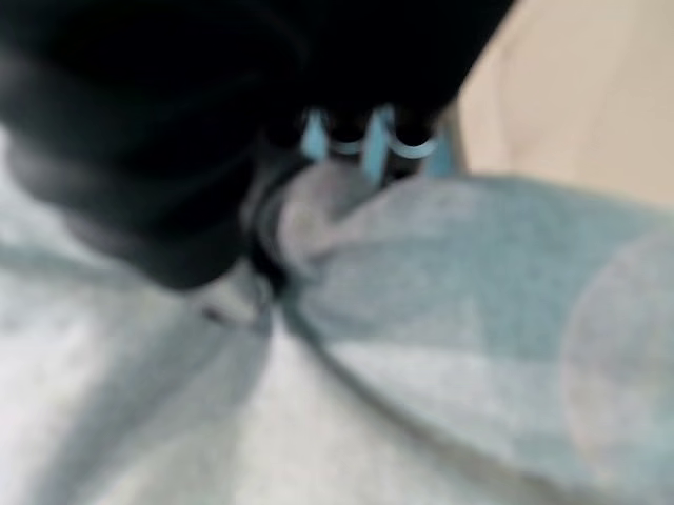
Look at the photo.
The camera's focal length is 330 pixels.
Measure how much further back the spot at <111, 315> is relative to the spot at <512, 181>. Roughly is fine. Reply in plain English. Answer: The extra depth of the spot at <111, 315> over the spot at <512, 181> is 1 inch.
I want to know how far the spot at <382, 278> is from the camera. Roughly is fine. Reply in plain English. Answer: In camera coordinates, the spot at <382, 278> has a depth of 4 inches.
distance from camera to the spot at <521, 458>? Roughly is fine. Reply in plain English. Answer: The distance from the camera to the spot at <521, 458> is 4 inches.
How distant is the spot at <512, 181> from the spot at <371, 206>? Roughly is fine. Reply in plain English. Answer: A string stretched from the spot at <371, 206> to the spot at <512, 181> would measure 2 inches.
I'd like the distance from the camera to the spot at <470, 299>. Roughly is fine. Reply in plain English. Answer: From the lens, the spot at <470, 299> is about 4 inches away.
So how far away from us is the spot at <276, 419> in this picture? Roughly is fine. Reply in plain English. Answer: Measured from the camera, the spot at <276, 419> is 5 inches away.
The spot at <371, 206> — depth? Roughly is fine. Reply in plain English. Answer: From where the picture was taken, the spot at <371, 206> is about 4 inches away.
